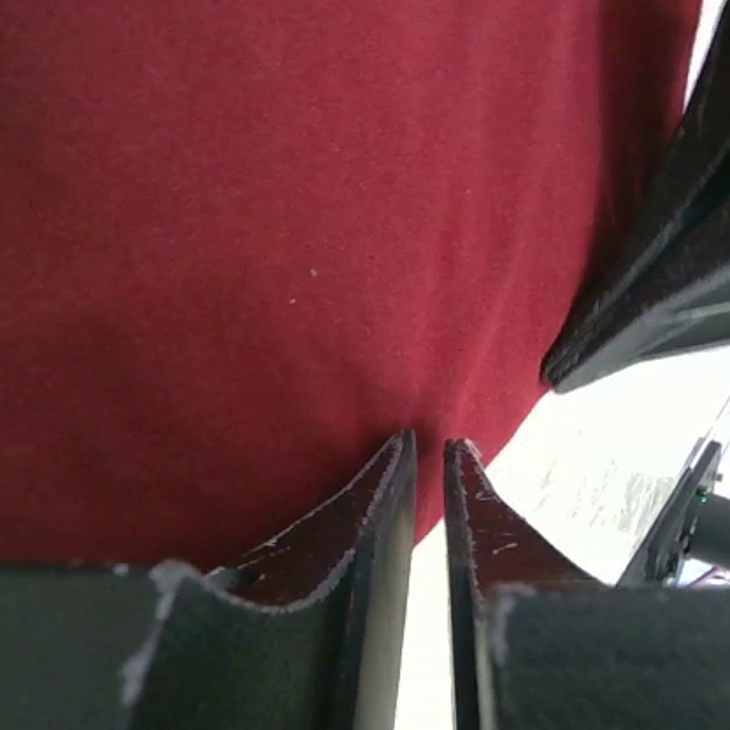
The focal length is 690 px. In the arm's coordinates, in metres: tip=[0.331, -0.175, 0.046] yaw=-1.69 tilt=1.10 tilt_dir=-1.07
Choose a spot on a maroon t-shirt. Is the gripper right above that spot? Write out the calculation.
Maroon t-shirt: at (253, 209)
Going straight down, the gripper lands at: (377, 437)
Offset right in the picture ≈ -0.030 m
Offset up in the picture ≈ 0.054 m
Picture right, in the arm's axes = (cos(yaw), sin(yaw)) = (cos(-1.69), sin(-1.69)) = (-0.119, -0.993)
Picture up, in the arm's axes = (-sin(yaw), cos(yaw)) = (0.993, -0.119)
Move = offset right × picture right + offset up × picture up = -0.030 × (-0.119, -0.993) + 0.054 × (0.993, -0.119) = (0.057, 0.023) m
Goal = tip + move = (0.331, -0.175) + (0.057, 0.023) = (0.388, -0.152) m
Length of the move = √(0.057² + 0.023²) = 0.061 m
Lined up (within 0.02 m)? 0.061 ≥ 0.02, so no
